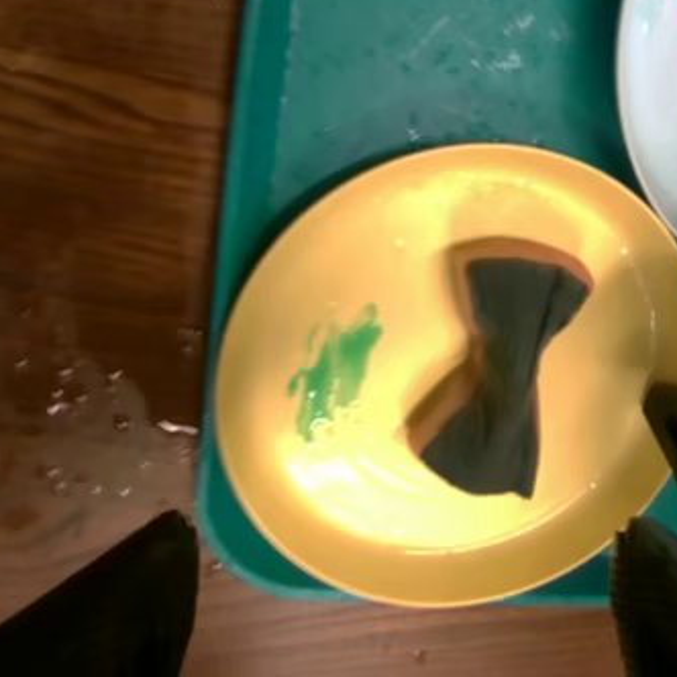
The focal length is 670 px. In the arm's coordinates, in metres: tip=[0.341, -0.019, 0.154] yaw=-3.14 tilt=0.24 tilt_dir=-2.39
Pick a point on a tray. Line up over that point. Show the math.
Tray: at (421, 45)
Where the gripper would land: (330, 283)
Gap right in the image ≈ 0.032 m
Gap up in the image ≈ 0.083 m
Image right, in the arm's axes = (cos(yaw), sin(yaw)) = (cos(-3.14), sin(-3.14)) = (-1.000, -0.002)
Image up, in the arm's axes = (-sin(yaw), cos(yaw)) = (0.002, -1.000)
Move = gap right · image right + gap up · image up = 0.032 · (-1.000, -0.002) + 0.083 · (0.002, -1.000) = (-0.032, -0.083) m
New position = tip + move = (0.341, -0.019) + (-0.032, -0.083) = (0.309, -0.102) m
Length of the move = √((-0.032)² + (-0.083)²) = 0.089 m
Already lined up (within 0.02 m)? 0.089 ≥ 0.02, so no
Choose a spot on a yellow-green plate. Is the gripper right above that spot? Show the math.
Yellow-green plate: at (345, 337)
Where the gripper would land: (330, 283)
Gap right in the image ≈ 0.005 m
Gap up in the image ≈ -0.021 m
Image right, in the arm's axes = (cos(yaw), sin(yaw)) = (cos(-3.14), sin(-3.14)) = (-1.000, -0.002)
Image up, in the arm's axes = (-sin(yaw), cos(yaw)) = (0.002, -1.000)
Move = gap right · image right + gap up · image up = 0.005 · (-1.000, -0.002) + (-0.021) · (0.002, -1.000) = (-0.005, 0.021) m
New position = tip + move = (0.341, -0.019) + (-0.005, 0.021) = (0.336, 0.002) m
Length of the move = √((-0.005)² + 0.021²) = 0.022 m
Lined up (within 0.02 m)? 0.022 ≥ 0.02, so no
